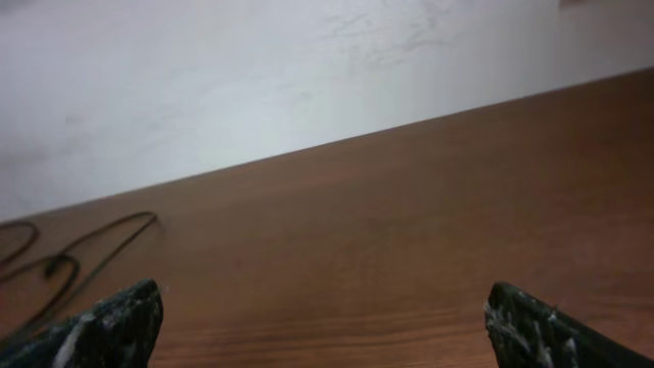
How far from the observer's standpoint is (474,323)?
0.254m

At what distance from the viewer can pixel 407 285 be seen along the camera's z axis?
30.2cm

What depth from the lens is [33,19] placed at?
550mm

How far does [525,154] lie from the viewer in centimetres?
42.5

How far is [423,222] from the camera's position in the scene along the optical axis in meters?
0.371

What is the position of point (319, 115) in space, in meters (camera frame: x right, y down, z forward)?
(-0.009, -0.124, 0.609)

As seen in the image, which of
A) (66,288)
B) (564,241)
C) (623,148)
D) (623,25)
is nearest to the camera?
(564,241)

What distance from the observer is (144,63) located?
0.577m

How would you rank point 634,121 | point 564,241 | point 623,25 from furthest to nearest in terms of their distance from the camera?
point 623,25 > point 634,121 > point 564,241

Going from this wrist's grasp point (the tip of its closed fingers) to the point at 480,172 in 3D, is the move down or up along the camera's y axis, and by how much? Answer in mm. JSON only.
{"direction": "up", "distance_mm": 48}

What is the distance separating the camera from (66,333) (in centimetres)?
6.5

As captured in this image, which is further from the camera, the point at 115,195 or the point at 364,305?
the point at 115,195

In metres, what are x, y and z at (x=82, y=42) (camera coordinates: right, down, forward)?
(-0.416, -0.241, 0.564)

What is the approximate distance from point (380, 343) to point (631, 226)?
0.245m

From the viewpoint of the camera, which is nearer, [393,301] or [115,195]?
[393,301]

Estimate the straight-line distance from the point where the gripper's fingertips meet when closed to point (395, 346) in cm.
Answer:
19.5

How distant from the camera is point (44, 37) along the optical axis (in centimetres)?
56.4

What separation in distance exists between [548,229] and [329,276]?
0.708 feet

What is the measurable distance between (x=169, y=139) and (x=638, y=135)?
28.67 inches

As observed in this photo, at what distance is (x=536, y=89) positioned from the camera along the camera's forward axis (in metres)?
0.565

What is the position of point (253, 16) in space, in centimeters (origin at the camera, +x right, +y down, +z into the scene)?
(-11.3, -26.7, 53.1)

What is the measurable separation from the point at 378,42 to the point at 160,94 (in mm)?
399

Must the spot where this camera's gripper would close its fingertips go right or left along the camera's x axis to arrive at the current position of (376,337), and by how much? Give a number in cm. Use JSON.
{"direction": "right", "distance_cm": 4.3}

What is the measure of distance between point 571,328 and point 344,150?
0.527 meters

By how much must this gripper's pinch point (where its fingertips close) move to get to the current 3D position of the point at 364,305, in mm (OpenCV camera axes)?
(36, 75, 203)

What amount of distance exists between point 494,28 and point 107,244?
713 mm

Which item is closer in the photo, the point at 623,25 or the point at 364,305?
the point at 364,305
